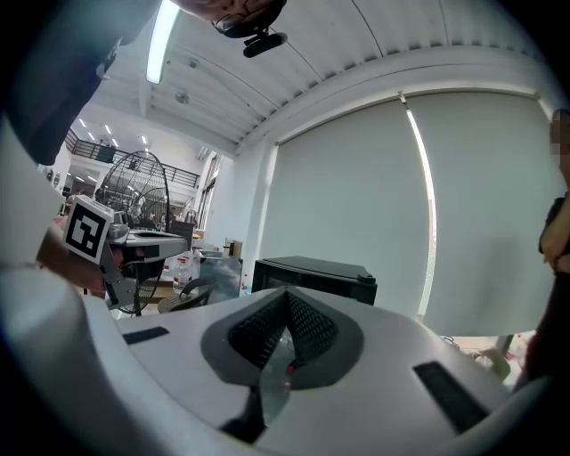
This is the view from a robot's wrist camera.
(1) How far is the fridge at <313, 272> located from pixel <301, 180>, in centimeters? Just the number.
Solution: 134.8
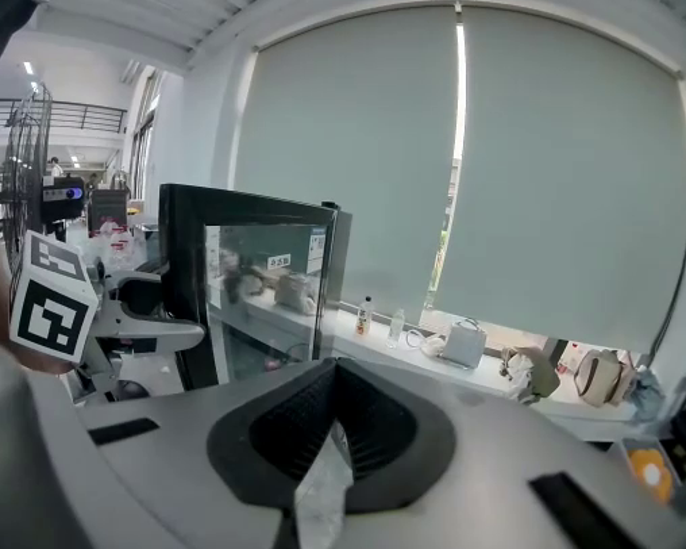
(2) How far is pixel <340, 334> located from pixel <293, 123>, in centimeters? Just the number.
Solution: 152.7
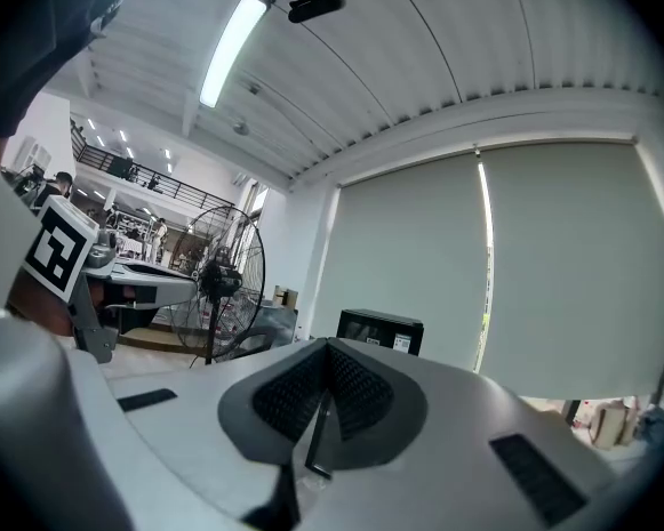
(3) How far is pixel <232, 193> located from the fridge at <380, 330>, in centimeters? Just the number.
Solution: 857.9
